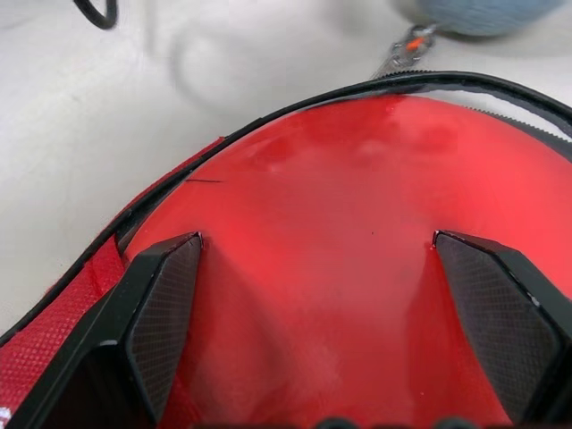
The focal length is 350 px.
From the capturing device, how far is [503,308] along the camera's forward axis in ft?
0.23

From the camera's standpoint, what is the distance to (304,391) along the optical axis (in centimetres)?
8.9

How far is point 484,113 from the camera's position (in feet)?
0.41

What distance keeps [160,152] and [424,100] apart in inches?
4.10

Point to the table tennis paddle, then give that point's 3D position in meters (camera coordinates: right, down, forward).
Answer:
(340, 224), at (0.018, 0.003, 0.107)

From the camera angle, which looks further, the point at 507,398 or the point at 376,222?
the point at 376,222

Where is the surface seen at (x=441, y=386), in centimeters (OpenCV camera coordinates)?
(3.9, 4.2, 8.4)

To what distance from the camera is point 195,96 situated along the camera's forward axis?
0.16m

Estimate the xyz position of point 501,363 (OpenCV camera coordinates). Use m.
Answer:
(0.045, 0.030, 0.071)

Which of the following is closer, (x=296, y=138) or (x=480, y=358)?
(x=480, y=358)

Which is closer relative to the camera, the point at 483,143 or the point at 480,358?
the point at 480,358

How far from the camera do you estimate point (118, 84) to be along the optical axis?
166mm

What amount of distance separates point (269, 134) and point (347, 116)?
28mm

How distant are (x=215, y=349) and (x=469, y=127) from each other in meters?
0.11

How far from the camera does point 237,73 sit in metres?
0.17

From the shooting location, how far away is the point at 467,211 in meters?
0.11

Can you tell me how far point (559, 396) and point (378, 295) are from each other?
0.147 feet

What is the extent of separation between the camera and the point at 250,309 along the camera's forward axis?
0.319 feet
